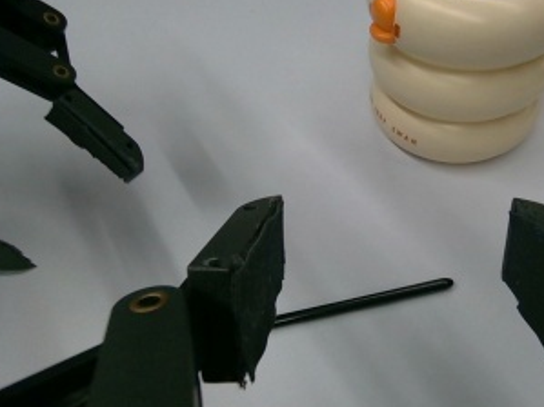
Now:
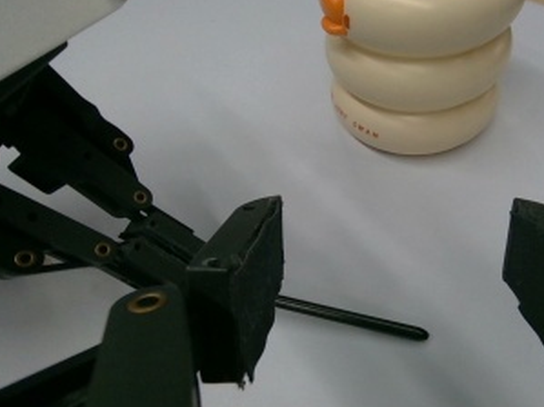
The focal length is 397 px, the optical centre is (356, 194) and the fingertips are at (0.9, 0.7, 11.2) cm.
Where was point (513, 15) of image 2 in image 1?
out of view
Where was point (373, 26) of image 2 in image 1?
[422, 36]
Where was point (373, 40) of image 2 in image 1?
[420, 50]
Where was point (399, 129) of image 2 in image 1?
[437, 137]
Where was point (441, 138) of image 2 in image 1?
[479, 148]
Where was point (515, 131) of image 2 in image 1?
out of view
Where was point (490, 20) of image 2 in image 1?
[539, 37]
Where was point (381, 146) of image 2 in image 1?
[418, 152]
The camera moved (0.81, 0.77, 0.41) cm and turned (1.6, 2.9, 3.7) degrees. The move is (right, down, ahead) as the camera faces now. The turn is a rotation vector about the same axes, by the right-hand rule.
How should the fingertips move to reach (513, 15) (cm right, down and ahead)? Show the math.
In image 1: out of view, so can't triangulate
Depth ≈ 18.1 cm
Right of the camera = (x - centre x) · depth / focal length = (513 - 356) · 18.1 / 397 = 7.2 cm
Down from the camera = (y - centre y) · depth / focal length = (15 - 194) · 18.1 / 397 = -8.2 cm
Offset = (right, down, depth) - fingertips = (7.2, -8.2, 18.1) - (0.9, 0.7, 11.2) = (6.3, -8.9, 6.9) cm
Would closing now pinch that exact spot? no
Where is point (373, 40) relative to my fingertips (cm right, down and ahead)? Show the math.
In image 1: (420, 50)
Lens distortion: small
With the camera's turn undone = (420, 50) rotated by (-1.6, -2.9, -3.7) degrees = (390, 60)
Disparity in y = 60 - 40 = 20 px
Pixels from centre = 60 - 194 = -134 px
Depth = (focal length · move down - pixels from centre · move ahead) / disparity = (397 · 0.77 - (-134) · 0.41) / 20 = (305.69 - (-54.94)) / 20 = 360.63 / 20 = 18.0 cm
Right of the camera = (x - centre x) · depth / focal length = (373 - 356) · 18.0 / 397 = 0.8 cm
Down from the camera = (y - centre y) · depth / focal length = (40 - 194) · 18.0 / 397 = -7.0 cm
Offset = (right, down, depth) - fingertips = (0.8, -7.0, 18.0) - (0.9, 0.7, 11.2) = (-0.1, -7.7, 6.8) cm
Would closing now pinch that exact spot? no
